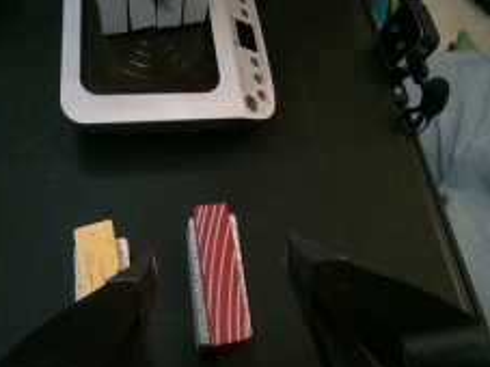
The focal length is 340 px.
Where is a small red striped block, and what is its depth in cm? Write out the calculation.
Position in the image: (221, 301)
Endpoints: (193, 277), (242, 271)
Size in the image = √((242 − 193)² + (277 − 271)²) = 49 px
True size ≈ 3.4 cm
Depth = focal length × true size ÷ size in the image = 340 × 3.4 ÷ 49 = 23.6 cm
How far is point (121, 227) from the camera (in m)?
0.253
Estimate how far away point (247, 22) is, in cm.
31.8
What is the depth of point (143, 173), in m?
0.271
